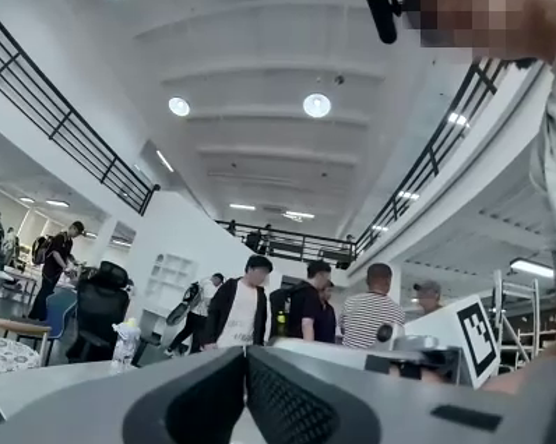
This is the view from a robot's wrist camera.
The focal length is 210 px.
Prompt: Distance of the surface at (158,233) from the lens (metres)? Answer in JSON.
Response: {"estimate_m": 4.547}

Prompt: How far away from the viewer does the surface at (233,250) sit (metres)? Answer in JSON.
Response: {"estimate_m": 4.420}

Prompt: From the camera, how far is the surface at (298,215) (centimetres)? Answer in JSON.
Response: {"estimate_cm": 891.9}

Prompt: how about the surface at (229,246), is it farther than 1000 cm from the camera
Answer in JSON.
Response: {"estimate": false}

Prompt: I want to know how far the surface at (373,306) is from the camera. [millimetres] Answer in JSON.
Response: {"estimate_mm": 1343}

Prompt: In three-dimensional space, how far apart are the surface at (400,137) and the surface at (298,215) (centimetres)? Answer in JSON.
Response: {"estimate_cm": 541.3}

